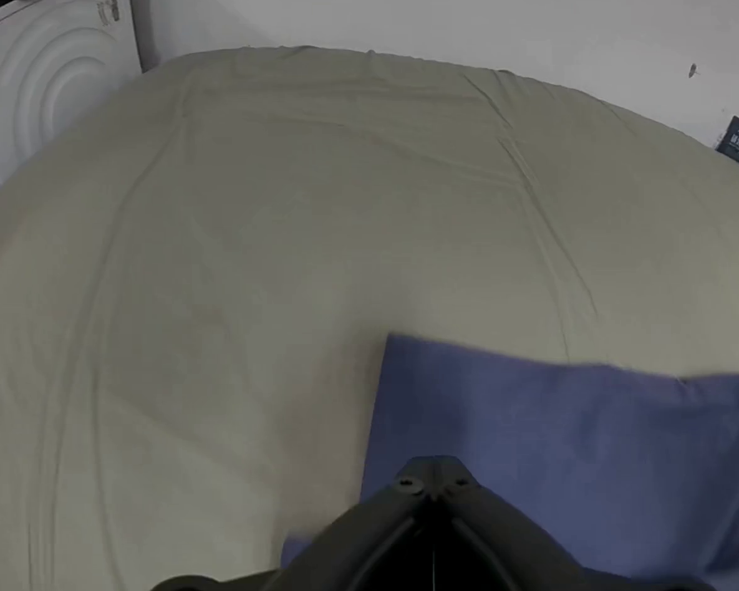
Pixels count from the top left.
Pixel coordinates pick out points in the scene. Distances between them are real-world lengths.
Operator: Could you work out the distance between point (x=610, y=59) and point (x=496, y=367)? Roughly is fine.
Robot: 0.93 m
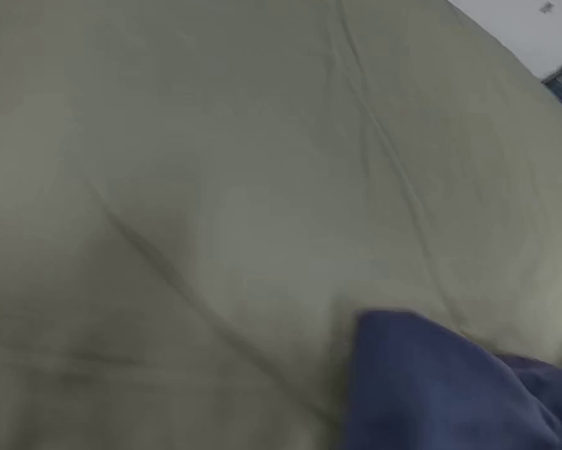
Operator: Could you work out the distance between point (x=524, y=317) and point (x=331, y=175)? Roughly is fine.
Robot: 0.22 m
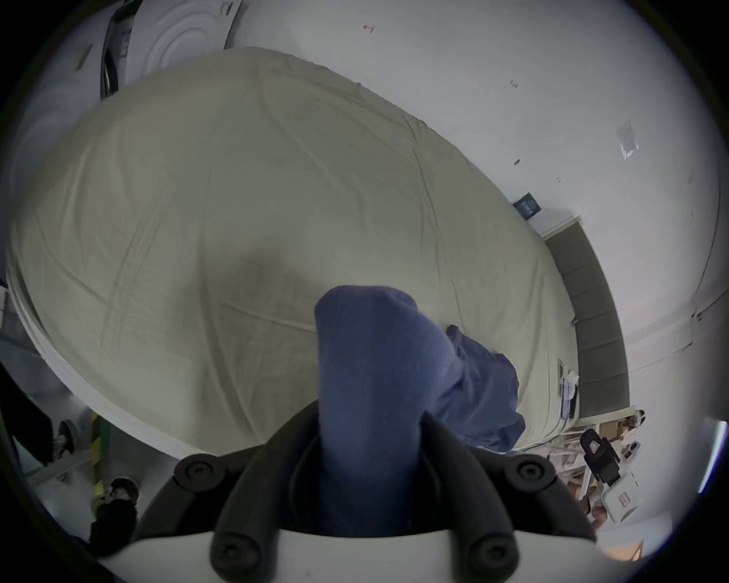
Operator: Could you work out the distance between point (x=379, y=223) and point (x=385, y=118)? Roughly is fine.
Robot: 0.49 m
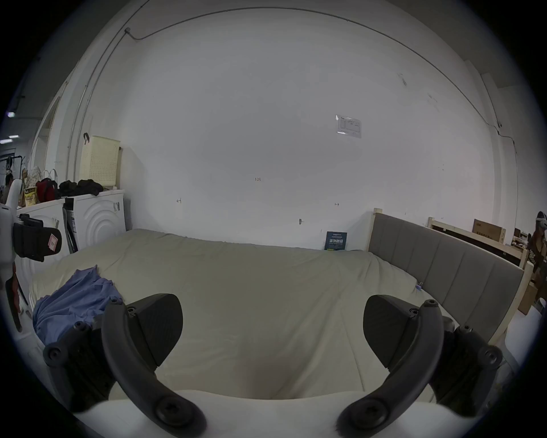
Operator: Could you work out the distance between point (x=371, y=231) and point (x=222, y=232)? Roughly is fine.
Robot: 1.19 m
